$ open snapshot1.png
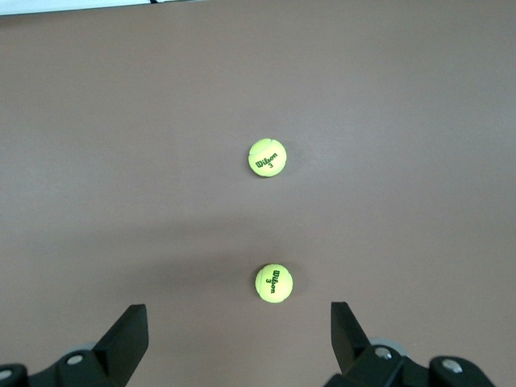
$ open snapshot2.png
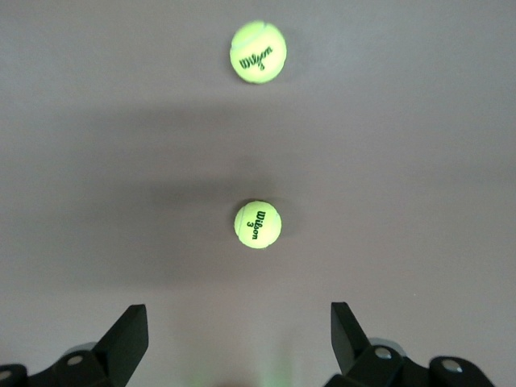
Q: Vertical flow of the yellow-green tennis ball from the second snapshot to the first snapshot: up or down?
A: down
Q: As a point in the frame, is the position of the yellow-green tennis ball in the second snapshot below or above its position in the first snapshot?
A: above
